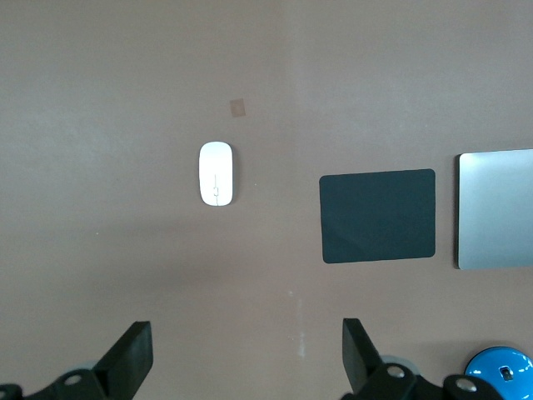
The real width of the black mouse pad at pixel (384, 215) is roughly 8.0 inches.
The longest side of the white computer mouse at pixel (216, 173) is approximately 4.4 inches.
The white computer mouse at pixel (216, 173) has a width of 2.3 inches.
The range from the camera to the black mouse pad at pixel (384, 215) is 23.0 inches.
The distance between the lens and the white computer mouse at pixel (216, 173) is 22.4 inches.
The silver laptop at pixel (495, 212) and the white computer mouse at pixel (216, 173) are 19.9 inches apart.
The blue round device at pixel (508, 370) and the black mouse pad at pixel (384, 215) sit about 14.8 inches from each other.
